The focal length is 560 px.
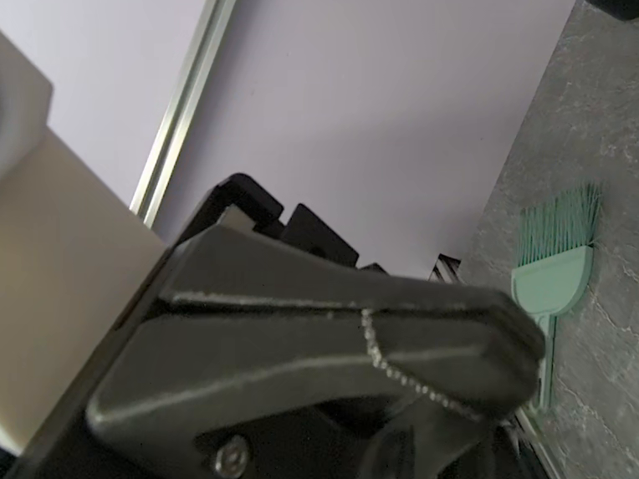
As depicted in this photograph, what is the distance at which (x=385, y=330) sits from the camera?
96 millimetres

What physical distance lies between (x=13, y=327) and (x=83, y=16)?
0.587 metres

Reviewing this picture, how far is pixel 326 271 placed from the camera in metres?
0.112

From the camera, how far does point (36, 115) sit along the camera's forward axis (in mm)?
120

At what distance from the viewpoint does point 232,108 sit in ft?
2.191

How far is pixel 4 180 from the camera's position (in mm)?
127

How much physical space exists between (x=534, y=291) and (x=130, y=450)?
478 millimetres

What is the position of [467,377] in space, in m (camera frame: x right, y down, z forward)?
(0.024, 0.020, 0.090)

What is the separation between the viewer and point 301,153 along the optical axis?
687 millimetres

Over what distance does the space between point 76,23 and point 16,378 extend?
0.592m

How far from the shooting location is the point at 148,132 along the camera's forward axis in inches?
26.74

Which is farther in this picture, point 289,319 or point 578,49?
point 578,49

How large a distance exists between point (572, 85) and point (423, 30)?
0.609ft

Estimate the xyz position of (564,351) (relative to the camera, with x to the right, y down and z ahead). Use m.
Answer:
(0.216, 0.091, 0.477)

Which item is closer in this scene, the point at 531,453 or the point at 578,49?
the point at 531,453

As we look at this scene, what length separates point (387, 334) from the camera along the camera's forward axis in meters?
0.095

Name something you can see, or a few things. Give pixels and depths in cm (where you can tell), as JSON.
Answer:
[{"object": "thin silver necklace", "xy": [380, 364]}, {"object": "teal brush", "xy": [559, 262], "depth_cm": 50.0}]

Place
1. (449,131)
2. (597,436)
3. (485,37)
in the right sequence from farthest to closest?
(449,131), (485,37), (597,436)
